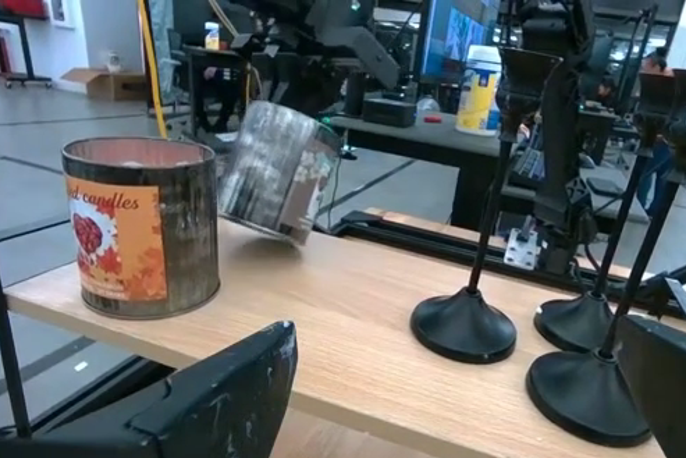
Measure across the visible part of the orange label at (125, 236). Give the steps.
Physical span ≈ 4.3 cm
Opposite edges: (78, 241), (160, 233)
Span in the image = √((160 − 78)² + (241 − 233)²) = 82 px
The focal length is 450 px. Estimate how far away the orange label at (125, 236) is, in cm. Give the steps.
Depth = focal length × physical span / span in the image = 450 × 4.3 / 82 = 23.6 cm
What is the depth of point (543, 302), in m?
0.344
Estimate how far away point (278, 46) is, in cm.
37.0
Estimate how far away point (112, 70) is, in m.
5.378
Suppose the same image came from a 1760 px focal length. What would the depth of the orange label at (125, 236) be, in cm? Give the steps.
Depth = focal length × physical span / span in the image = 1760 × 4.3 / 82 = 92.3 cm
